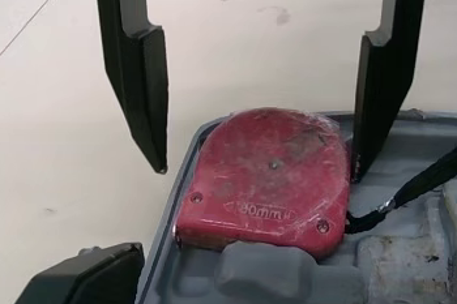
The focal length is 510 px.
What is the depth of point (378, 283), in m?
0.18
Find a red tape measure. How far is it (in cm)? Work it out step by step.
Pixel: (265, 182)
Edges: (194, 173), (348, 187)
Apparent size = √((348 - 194)² + (187 - 173)²) = 155 px
Physical size ≈ 5.8 cm
Depth = focal length · physical size / apparent size = 510 · 5.8 / 155 = 19.1 cm
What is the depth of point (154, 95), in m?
0.18
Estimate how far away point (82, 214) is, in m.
0.23
